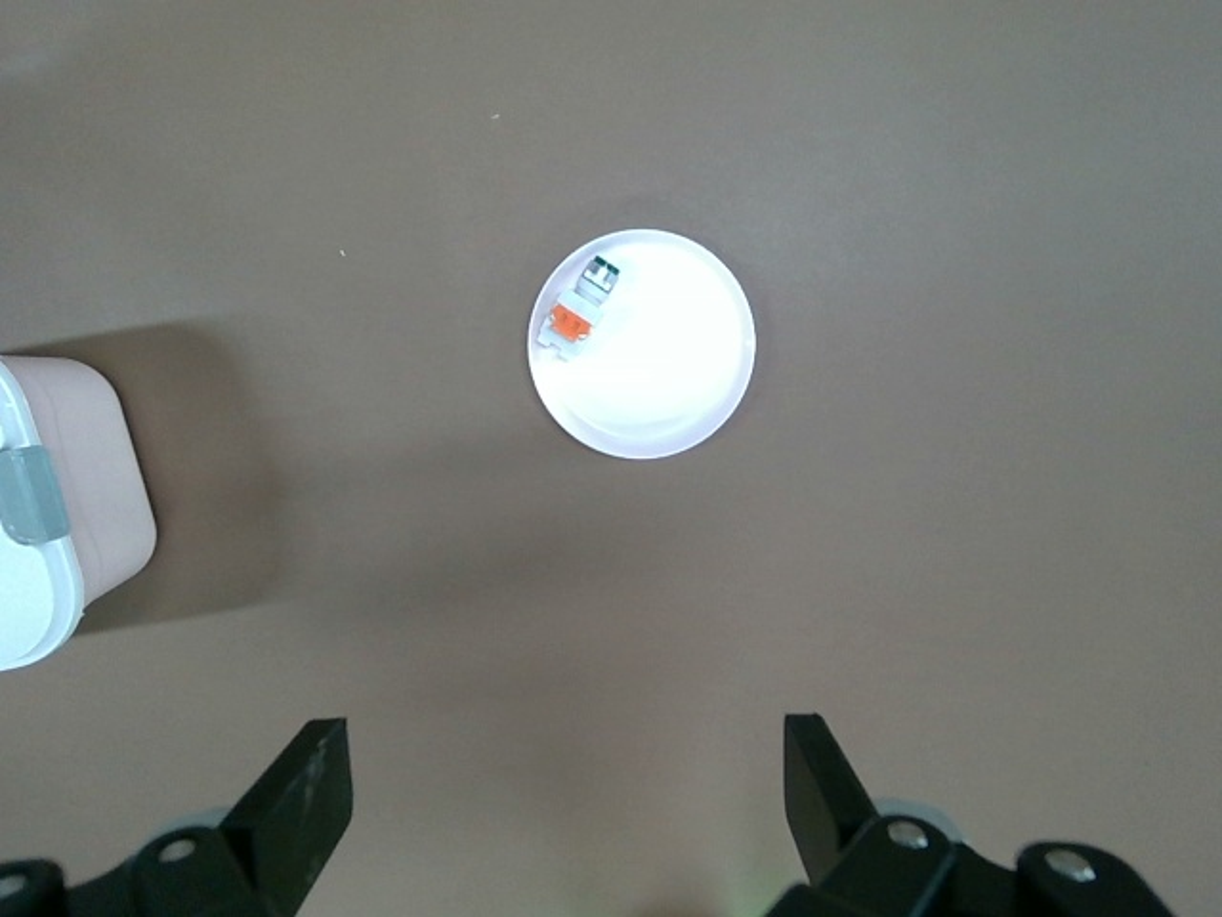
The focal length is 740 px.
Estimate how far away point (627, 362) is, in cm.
61.4
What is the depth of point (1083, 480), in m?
0.62
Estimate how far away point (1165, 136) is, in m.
0.57
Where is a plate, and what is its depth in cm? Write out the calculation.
Pixel: (655, 381)
Opposite edges: (527, 343), (755, 343)
Apparent size = 755 - 527 = 228 px
True size ≈ 18.5 cm
Distance from the camera = focal length · true size / apparent size = 740 · 18.5 / 228 = 60.0 cm
